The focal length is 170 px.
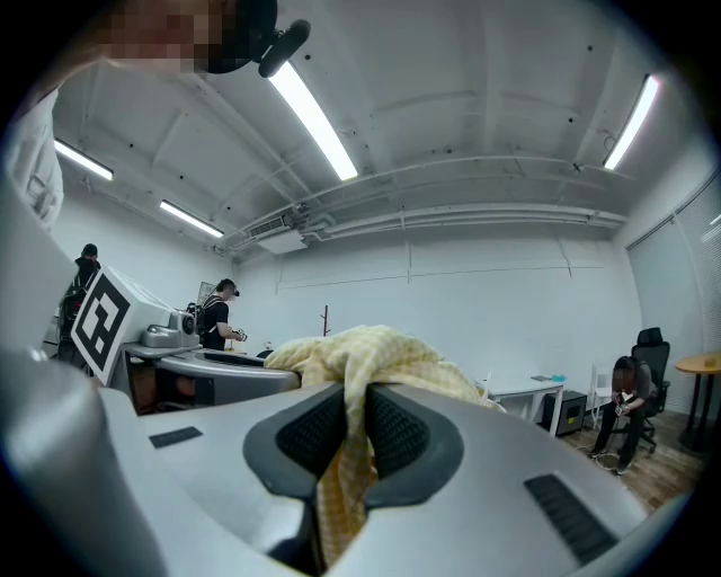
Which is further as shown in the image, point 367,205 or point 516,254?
point 367,205

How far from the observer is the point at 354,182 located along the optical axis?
1.664 metres

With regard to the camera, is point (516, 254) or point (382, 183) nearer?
point (516, 254)

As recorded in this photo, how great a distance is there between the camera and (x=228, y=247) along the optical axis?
329.6 centimetres

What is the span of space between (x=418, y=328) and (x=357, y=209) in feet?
6.814

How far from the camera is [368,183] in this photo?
2.325 metres

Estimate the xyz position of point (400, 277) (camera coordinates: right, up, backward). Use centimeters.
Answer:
(56.2, 23.6, -234.2)

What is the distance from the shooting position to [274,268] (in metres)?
3.396

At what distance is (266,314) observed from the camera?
312.4 centimetres

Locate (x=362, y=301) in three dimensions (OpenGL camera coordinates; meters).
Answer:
(0.023, -0.102, -2.462)

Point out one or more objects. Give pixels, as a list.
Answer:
- cloth [348, 441]

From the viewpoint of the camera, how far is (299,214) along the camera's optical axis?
257.5cm

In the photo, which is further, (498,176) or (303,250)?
(303,250)

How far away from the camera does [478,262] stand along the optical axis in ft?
6.516

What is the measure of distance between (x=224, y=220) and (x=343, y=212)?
2386mm

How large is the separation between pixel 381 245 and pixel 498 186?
209.5 cm

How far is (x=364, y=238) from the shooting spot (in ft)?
8.971

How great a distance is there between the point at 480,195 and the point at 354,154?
6.352ft
